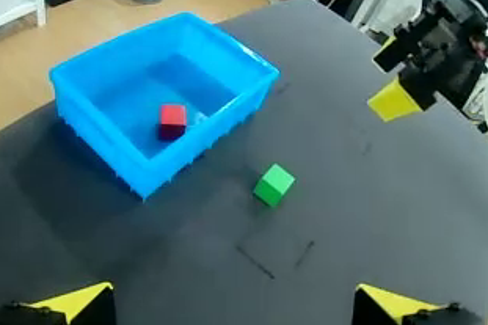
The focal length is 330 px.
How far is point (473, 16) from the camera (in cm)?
14.2
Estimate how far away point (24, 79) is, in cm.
126.0
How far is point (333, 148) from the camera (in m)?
0.459
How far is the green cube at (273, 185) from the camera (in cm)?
37.9
